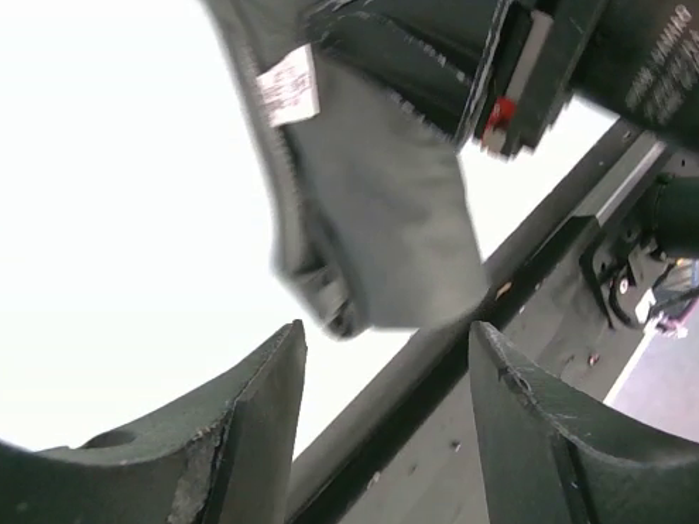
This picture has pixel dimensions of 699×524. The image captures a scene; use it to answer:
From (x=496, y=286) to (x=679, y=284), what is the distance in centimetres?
21.2

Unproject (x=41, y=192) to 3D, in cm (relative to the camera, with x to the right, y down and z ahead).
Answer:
(-10.0, -2.3, 18.7)

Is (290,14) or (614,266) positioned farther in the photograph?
(614,266)

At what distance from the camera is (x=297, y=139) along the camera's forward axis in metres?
0.231

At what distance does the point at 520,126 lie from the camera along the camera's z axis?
0.170 metres

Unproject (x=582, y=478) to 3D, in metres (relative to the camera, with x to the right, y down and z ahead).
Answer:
(0.027, 0.025, 0.061)

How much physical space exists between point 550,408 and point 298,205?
6.67 inches

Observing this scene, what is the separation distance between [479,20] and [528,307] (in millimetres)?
207

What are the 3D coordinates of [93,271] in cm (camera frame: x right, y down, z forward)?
(-8.8, 0.4, 19.8)

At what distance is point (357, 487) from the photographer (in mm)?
271

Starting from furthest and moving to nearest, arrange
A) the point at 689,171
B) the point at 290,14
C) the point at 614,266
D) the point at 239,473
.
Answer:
the point at 689,171 > the point at 614,266 > the point at 290,14 > the point at 239,473

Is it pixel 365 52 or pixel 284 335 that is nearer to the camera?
pixel 284 335

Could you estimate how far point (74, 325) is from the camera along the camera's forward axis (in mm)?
195

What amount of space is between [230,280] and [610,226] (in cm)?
27.5

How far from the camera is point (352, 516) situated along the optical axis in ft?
0.876

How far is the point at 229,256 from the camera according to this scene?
0.226 m

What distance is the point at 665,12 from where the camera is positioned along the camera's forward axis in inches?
5.54

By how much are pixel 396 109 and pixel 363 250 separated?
0.196 ft

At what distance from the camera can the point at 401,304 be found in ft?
0.783

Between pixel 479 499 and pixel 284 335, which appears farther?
pixel 479 499

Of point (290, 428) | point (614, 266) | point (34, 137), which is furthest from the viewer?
point (614, 266)

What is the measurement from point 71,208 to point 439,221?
5.42 inches

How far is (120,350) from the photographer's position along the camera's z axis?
204mm
